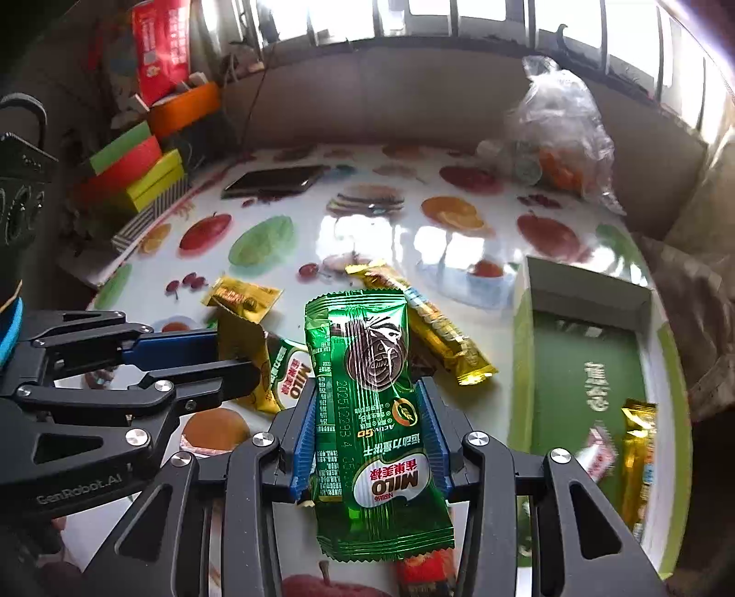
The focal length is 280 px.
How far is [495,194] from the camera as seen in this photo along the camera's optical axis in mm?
321

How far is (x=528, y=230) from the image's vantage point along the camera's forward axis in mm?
269

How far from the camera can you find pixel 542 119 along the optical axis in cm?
25.4

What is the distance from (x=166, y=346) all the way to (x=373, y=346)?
0.332 feet

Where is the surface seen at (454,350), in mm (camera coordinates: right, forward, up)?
(54, 169, -24)

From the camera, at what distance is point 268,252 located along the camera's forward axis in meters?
0.283

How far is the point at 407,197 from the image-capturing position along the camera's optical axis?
326 mm

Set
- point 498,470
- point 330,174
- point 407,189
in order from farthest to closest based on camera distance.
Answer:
point 330,174
point 407,189
point 498,470

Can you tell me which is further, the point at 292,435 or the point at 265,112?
the point at 265,112

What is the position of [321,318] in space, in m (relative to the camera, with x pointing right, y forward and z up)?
(-0.021, 0.129, -0.003)

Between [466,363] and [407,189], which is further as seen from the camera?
[407,189]

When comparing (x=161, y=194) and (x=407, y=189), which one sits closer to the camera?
(x=407, y=189)

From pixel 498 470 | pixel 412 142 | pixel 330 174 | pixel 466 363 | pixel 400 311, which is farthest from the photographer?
pixel 412 142

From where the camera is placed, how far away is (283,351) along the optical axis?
190mm

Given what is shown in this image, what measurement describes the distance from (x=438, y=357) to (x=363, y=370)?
0.279 feet

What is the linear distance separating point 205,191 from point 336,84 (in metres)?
0.329

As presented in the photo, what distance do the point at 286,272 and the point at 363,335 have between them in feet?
0.538

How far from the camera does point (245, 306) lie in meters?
0.219

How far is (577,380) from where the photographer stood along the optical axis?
0.159 meters

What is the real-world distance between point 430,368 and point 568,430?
108 mm

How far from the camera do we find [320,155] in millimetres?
454

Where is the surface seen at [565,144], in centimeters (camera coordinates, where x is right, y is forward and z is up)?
(26.0, 25.3, 22.0)

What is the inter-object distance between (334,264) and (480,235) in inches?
6.00
